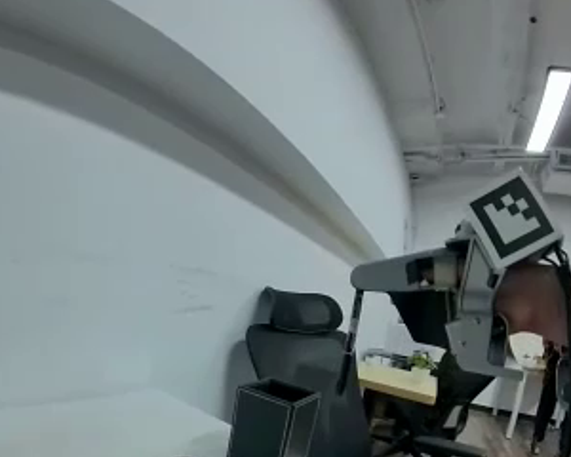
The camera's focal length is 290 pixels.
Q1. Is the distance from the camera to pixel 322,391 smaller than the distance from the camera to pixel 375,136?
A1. Yes

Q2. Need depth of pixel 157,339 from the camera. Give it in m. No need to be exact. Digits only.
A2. 0.59

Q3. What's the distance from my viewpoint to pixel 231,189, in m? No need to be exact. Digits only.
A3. 0.90

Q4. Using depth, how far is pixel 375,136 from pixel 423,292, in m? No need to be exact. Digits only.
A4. 2.19

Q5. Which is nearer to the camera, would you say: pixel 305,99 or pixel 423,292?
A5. pixel 423,292

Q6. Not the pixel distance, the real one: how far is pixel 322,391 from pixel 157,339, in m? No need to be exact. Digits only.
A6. 0.60

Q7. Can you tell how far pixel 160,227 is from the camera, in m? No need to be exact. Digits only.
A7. 0.64

